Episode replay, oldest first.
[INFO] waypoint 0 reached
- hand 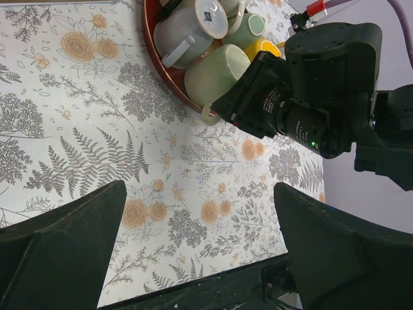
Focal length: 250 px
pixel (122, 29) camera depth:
379 millimetres.
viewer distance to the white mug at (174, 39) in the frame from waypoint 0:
383 millimetres.
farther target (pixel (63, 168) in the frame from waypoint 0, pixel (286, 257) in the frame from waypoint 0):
Pixel (286, 257) in the frame from waypoint 0.
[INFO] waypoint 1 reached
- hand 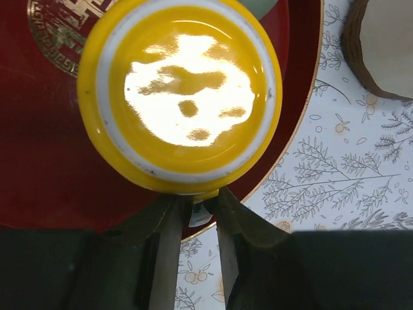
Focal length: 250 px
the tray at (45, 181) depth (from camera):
163 millimetres.
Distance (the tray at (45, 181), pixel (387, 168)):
299 millimetres.
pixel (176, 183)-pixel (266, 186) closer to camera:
Pixel (176, 183).
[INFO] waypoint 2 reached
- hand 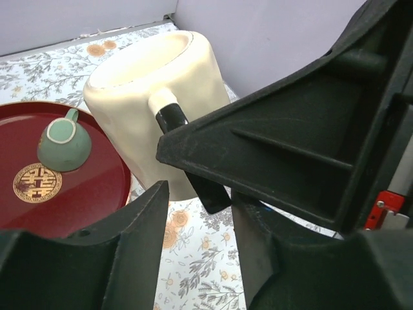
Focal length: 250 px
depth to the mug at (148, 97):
126 millimetres.
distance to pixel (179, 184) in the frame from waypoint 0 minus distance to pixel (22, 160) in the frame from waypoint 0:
138 millimetres.
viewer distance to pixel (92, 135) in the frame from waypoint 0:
334 millimetres.
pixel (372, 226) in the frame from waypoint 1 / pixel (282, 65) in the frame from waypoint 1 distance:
191 millimetres.
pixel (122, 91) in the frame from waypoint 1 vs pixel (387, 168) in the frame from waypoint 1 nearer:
Pixel (122, 91) in the frame from waypoint 1.
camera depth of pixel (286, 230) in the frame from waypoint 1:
228 millimetres.
